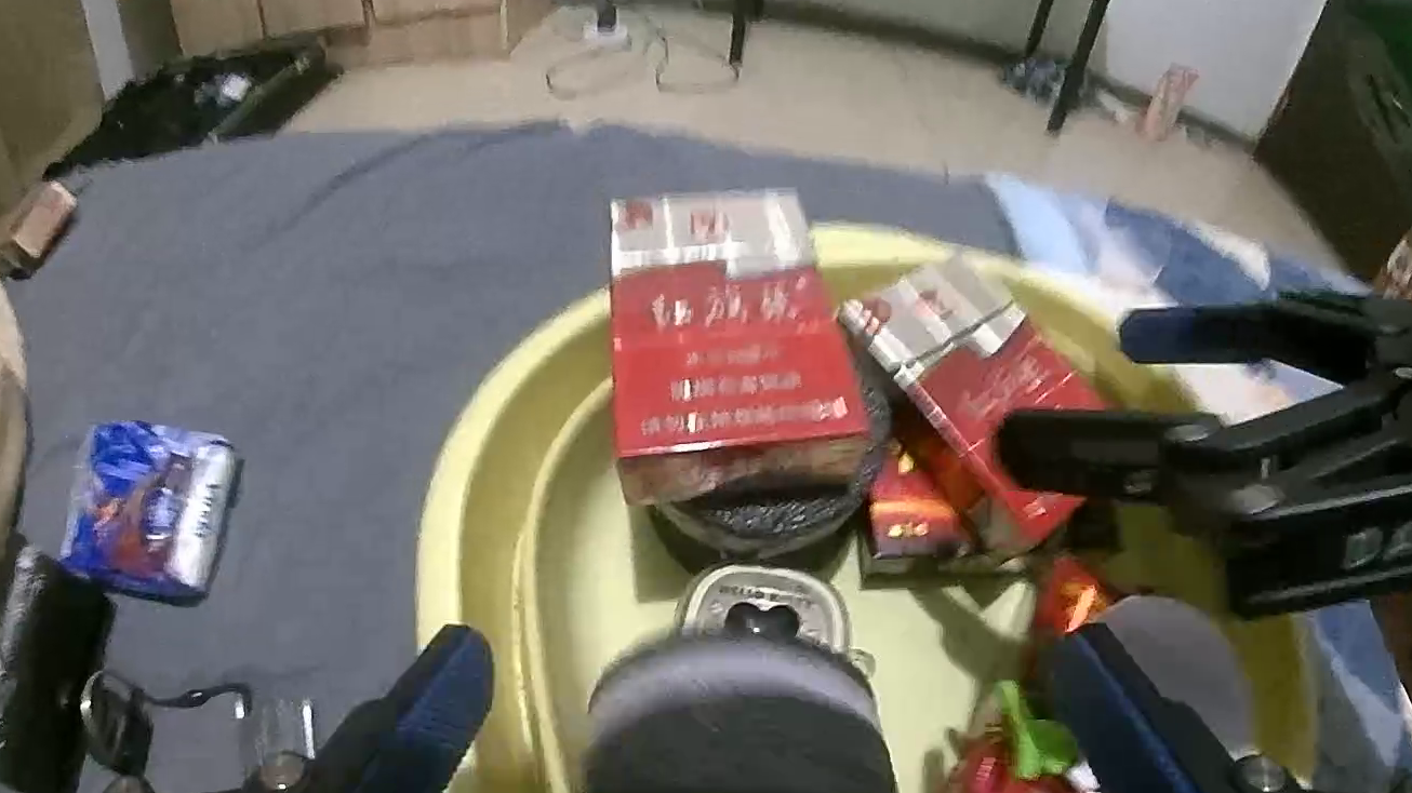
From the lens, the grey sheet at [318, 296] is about 0.22 m away.
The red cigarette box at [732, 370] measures 0.05 m across.
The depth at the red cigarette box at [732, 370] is 0.15 m.
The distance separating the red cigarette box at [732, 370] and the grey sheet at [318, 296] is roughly 0.20 m.
